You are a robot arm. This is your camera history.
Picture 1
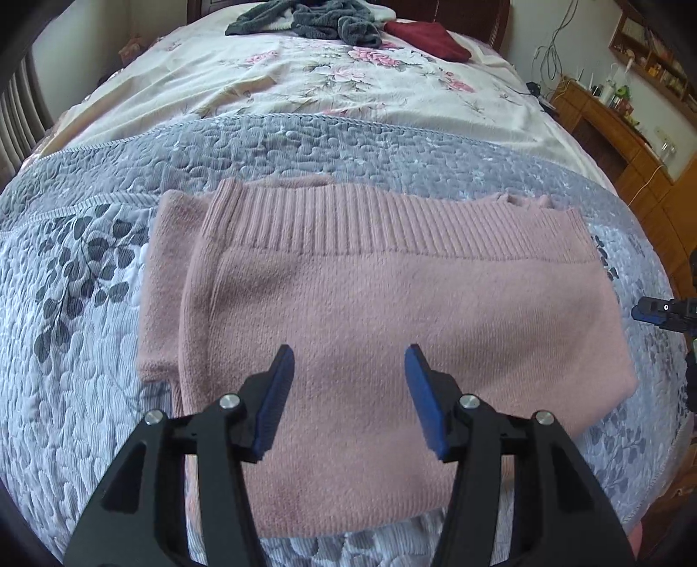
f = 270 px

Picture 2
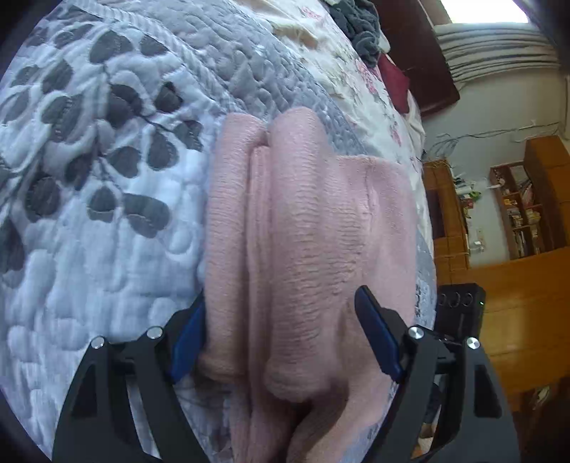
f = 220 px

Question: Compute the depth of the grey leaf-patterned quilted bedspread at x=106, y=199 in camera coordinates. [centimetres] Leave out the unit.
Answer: 7.4

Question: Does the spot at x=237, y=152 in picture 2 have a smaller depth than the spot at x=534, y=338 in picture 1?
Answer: yes

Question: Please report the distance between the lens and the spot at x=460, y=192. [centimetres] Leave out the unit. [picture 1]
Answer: 30.5

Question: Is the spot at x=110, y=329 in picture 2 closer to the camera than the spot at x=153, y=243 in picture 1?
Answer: yes

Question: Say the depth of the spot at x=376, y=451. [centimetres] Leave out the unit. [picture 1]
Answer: 14.1

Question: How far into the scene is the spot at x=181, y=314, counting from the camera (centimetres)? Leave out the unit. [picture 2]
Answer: 8.6

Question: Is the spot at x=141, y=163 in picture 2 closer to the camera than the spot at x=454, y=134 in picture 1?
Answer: yes

